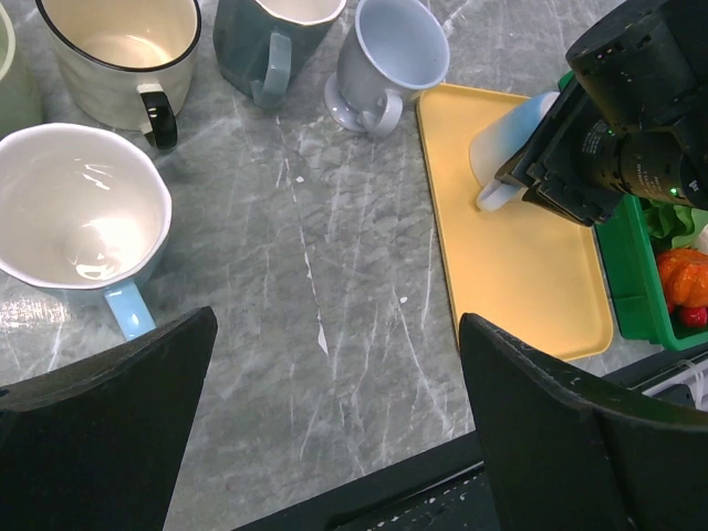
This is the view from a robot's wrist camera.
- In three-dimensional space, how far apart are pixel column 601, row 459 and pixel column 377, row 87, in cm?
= 31.8
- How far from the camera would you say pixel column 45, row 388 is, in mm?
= 80
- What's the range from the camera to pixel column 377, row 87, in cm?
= 33.3
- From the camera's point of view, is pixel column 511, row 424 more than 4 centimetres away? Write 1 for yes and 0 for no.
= 1
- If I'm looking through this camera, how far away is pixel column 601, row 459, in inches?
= 2.5
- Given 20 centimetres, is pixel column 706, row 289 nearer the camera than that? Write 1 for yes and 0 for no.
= 0
